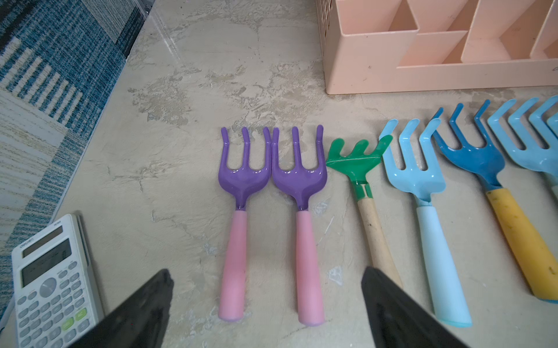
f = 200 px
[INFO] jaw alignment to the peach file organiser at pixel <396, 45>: right by 0.15 m, up by 0.11 m
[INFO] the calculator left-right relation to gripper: left
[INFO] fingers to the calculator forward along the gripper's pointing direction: 0.06 m
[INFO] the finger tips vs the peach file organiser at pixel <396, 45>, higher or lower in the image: lower
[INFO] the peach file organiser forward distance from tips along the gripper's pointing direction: 0.20 m
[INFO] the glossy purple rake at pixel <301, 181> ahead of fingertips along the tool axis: 0.15 m
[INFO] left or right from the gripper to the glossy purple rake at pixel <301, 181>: right
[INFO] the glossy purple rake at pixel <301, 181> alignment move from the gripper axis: right by 0.04 m, down by 0.04 m
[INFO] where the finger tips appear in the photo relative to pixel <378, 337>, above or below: above
